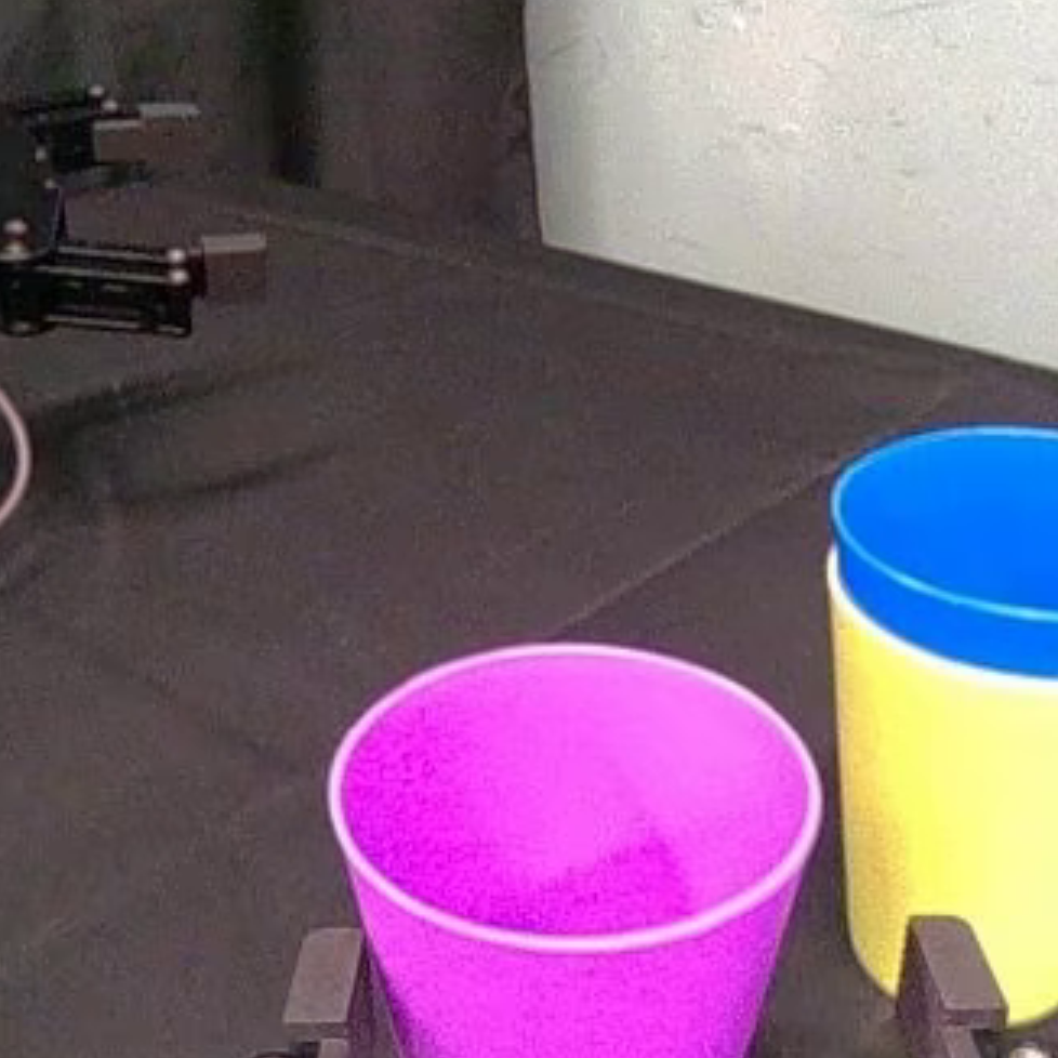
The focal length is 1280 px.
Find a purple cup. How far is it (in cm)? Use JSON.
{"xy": [585, 946], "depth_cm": 14.0}
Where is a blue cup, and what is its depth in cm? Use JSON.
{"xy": [1043, 543], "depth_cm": 23.1}
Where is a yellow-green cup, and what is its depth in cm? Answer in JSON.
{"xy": [1010, 806], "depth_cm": 19.5}
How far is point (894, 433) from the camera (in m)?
0.451
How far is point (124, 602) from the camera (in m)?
0.377
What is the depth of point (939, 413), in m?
0.461
